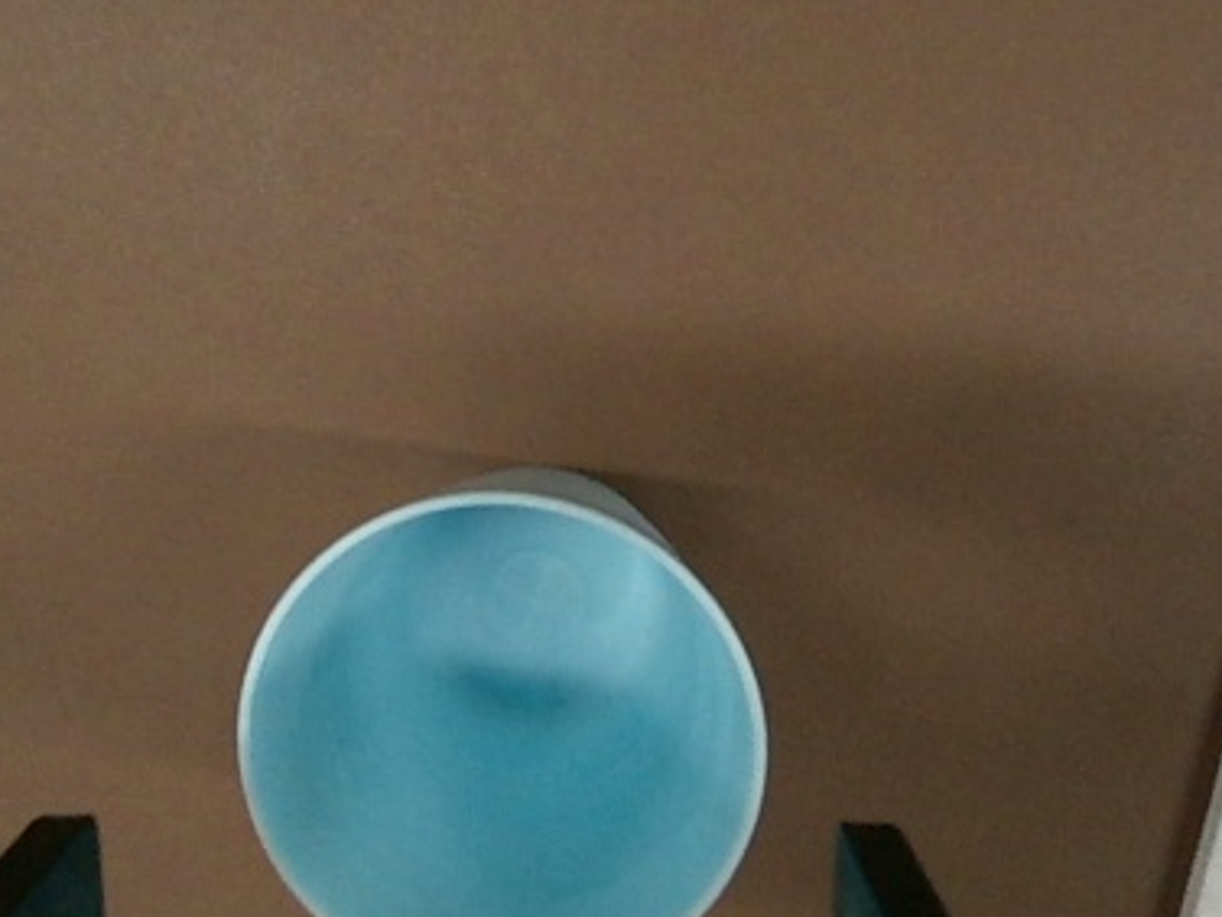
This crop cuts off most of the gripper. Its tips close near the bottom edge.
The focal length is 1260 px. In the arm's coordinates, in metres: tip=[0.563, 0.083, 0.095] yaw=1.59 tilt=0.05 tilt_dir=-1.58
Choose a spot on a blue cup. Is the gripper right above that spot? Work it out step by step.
Blue cup: at (505, 730)
Going straight down, the gripper lands at: (522, 683)
Offset right in the image ≈ -0.003 m
Offset up in the image ≈ -0.008 m
Image right, in the arm's axes = (cos(yaw), sin(yaw)) = (cos(1.59), sin(1.59)) = (-0.019, 1.000)
Image up, in the arm's axes = (-sin(yaw), cos(yaw)) = (-1.000, -0.019)
Move = offset right × image right + offset up × image up = -0.003 × (-0.019, 1.000) + (-0.008) × (-1.000, -0.019) = (0.008, -0.003) m
Goal = tip + move = (0.563, 0.083) + (0.008, -0.003) = (0.571, 0.080) m
Length of the move = √(0.008² + (-0.003)²) = 0.009 m
Lined up (within 0.02 m)? 0.009 < 0.02, so yes
